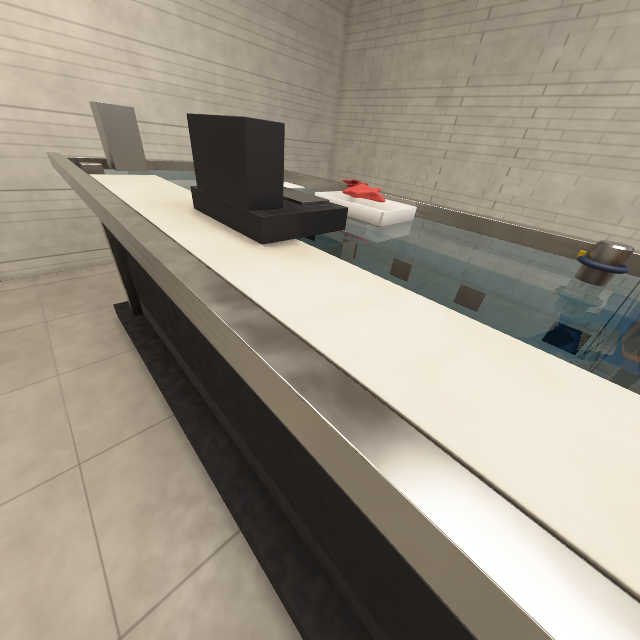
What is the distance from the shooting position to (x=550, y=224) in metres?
2.285

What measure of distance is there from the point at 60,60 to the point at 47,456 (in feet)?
8.073

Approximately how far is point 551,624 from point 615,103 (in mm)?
3096

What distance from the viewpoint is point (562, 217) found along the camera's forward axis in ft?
7.276

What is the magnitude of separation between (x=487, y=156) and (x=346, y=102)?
1.881m

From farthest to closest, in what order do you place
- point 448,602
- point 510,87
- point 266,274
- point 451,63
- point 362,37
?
point 362,37, point 451,63, point 510,87, point 266,274, point 448,602

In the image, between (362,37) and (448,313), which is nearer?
(448,313)

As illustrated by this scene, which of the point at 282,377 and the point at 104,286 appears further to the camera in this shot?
the point at 104,286

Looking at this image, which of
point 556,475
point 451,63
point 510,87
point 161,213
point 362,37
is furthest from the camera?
point 362,37

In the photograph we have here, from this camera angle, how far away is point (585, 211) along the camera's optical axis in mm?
2112

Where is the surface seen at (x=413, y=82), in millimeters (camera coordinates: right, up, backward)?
(952, 2417, -2667)

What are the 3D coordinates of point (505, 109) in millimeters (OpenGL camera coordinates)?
(1592, 1807, -2249)

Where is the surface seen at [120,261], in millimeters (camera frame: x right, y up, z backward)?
(-1130, 331, -1485)

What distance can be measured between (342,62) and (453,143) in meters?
1.759

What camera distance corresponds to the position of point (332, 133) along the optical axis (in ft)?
11.393

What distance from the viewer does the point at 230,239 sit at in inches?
24.93

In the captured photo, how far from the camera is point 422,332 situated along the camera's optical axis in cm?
38.6

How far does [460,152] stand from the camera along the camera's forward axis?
2.579 meters

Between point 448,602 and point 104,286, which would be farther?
point 104,286

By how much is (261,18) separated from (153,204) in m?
2.839

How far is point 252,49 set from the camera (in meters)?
2.443

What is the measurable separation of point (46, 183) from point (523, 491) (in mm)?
3032

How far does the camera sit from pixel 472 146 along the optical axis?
98.24 inches
